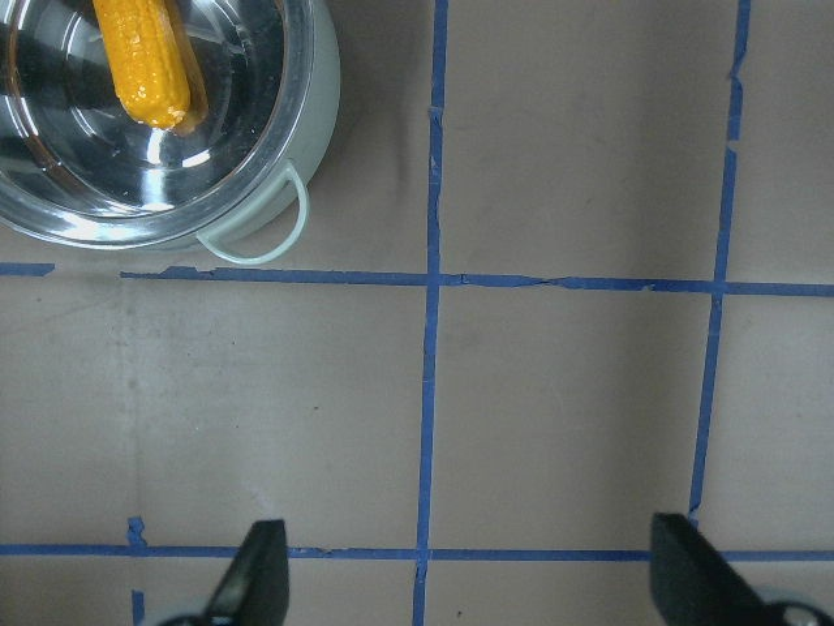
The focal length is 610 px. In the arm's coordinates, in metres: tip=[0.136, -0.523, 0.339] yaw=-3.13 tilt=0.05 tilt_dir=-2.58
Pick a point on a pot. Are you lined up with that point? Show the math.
Pot: pixel (317, 116)
Spot straight below the gripper: (421, 354)
Gap right in the image ~ -0.064 m
Gap up in the image ~ 0.167 m
Image right, in the arm's axes = (cos(yaw), sin(yaw)) = (cos(-3.13), sin(-3.13)) = (-1.000, -0.012)
Image up, in the arm's axes = (-sin(yaw), cos(yaw)) = (0.012, -1.000)
Move = gap right * image right + gap up * image up = -0.064 * (-1.000, -0.012) + 0.167 * (0.012, -1.000) = (0.066, -0.166) m
New position = tip + move = (0.136, -0.523) + (0.066, -0.166) = (0.202, -0.689) m
Length of the move = sqrt(0.066**2 + (-0.166)**2) = 0.179 m
Lined up (within 0.02 m)? 0.179 >= 0.02, so no
